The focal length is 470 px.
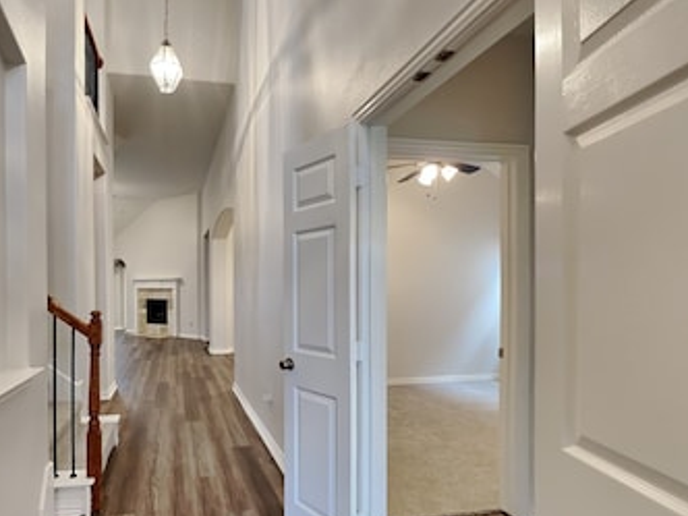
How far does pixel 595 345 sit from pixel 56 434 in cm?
286

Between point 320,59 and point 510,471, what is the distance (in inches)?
101

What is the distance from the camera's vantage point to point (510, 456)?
9.30 ft

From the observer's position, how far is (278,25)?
368 cm

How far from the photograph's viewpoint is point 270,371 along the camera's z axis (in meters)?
3.81

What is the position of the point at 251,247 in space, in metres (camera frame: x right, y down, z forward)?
(-1.00, -0.10, 4.73)

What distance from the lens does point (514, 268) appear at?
286cm

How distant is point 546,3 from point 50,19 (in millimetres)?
3323

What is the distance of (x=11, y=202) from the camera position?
1.79m

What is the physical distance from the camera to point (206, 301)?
10332mm

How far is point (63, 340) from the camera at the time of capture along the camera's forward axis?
10.1 ft

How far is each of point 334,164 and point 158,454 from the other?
266 centimetres

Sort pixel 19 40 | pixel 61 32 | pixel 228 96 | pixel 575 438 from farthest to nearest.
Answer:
pixel 228 96
pixel 61 32
pixel 19 40
pixel 575 438

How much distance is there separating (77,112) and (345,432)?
3.15m

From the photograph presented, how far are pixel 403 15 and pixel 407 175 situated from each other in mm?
3949

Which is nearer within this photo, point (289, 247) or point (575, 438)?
point (575, 438)

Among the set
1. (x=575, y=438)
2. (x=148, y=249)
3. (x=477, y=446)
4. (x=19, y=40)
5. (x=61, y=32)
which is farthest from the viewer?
(x=148, y=249)

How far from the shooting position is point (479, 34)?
60.2 inches

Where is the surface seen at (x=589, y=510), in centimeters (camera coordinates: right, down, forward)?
(41, 44, 90)

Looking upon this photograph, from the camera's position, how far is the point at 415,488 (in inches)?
123

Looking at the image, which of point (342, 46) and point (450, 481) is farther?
point (450, 481)

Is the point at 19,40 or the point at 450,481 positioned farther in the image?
the point at 450,481

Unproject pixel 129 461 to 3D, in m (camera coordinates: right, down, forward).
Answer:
(-1.62, 1.53, 3.17)
